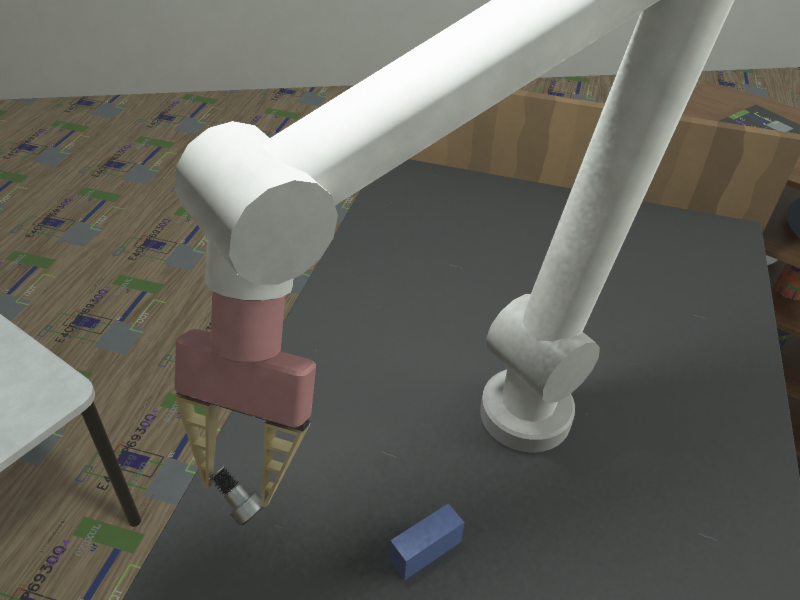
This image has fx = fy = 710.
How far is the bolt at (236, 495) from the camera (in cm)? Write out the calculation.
Actual span ≈ 5.3 cm
Edges: (216, 472), (253, 515)
Span in pixels = √((253 - 216)² + (515 - 472)²) = 57 px
Distance from the camera = focal length · actual span / span in pixels = 710 · 5.3 / 57 = 66.0 cm
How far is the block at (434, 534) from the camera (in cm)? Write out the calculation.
Actual span ≈ 9.0 cm
Edges: (392, 563), (460, 518)
Span in pixels = √((460 - 392)² + (563 - 518)²) = 82 px
Distance from the camera = focal length · actual span / span in pixels = 710 · 9.0 / 82 = 77.9 cm
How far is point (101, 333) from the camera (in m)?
2.076
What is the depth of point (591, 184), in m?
0.722
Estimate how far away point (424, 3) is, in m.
3.073
